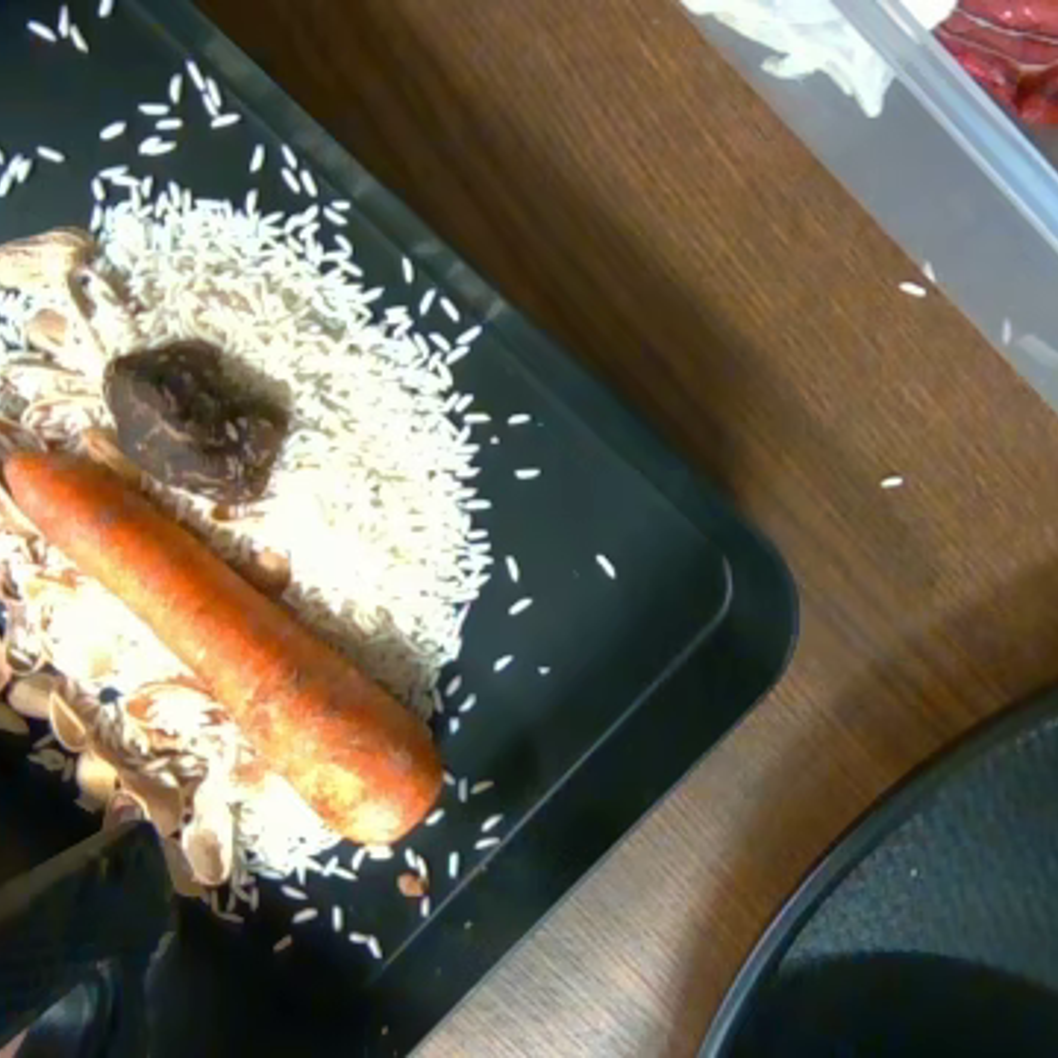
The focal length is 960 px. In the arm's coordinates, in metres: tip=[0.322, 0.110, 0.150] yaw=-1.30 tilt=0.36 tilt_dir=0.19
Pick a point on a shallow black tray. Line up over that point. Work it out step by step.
Shallow black tray: at (671, 559)
Where the gripper would land: (623, 604)
Gap right in the picture: about 0.013 m
Gap up in the picture: about 0.012 m
Picture right, in the arm's axes = (cos(yaw), sin(yaw)) = (cos(-1.30), sin(-1.30)) = (0.267, -0.964)
Picture up, in the arm's axes = (-sin(yaw), cos(yaw)) = (0.964, 0.267)
Move = gap right * picture right + gap up * picture up = 0.013 * (0.267, -0.964) + 0.012 * (0.964, 0.267) = (0.015, -0.009) m
New position = tip + move = (0.322, 0.110) + (0.015, -0.009) = (0.337, 0.101) m
Length of the move = sqrt(0.015^2 + (-0.009)^2) = 0.017 m
Lined up before moving (within 0.02 m)? 0.017 < 0.02, so yes
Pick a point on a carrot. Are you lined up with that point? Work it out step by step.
Carrot: at (218, 636)
Where the gripper would land: (623, 604)
Gap right in the picture: about -0.095 m
Gap up in the picture: about -0.004 m
Picture right, in the arm's axes = (cos(yaw), sin(yaw)) = (cos(-1.30), sin(-1.30)) = (0.267, -0.964)
Picture up, in the arm's axes = (-sin(yaw), cos(yaw)) = (0.964, 0.267)
Move = gap right * picture right + gap up * picture up = -0.095 * (0.267, -0.964) + (-0.004) * (0.964, 0.267) = (-0.029, 0.091) m
New position = tip + move = (0.322, 0.110) + (-0.029, 0.091) = (0.293, 0.201) m
Length of the move = sqrt((-0.029)^2 + 0.091^2) = 0.096 m
Lined up (within 0.02 m)? 0.096 >= 0.02, so no
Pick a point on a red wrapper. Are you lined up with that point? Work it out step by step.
Red wrapper: at (1038, 45)
Where the gripper would land: (623, 604)
Gap right in the picture: about 0.097 m
Gap up in the picture: about 0.137 m
Picture right, in the arm's axes = (cos(yaw), sin(yaw)) = (cos(-1.30), sin(-1.30)) = (0.267, -0.964)
Picture up, in the arm's axes = (-sin(yaw), cos(yaw)) = (0.964, 0.267)
Move = gap right * picture right + gap up * picture up = 0.097 * (0.267, -0.964) + 0.137 * (0.964, 0.267) = (0.158, -0.057) m
New position = tip + move = (0.322, 0.110) + (0.158, -0.057) = (0.480, 0.053) m
Length of the move = sqrt(0.158^2 + (-0.057)^2) = 0.168 m
Lined up (within 0.02 m)? 0.168 >= 0.02, so no
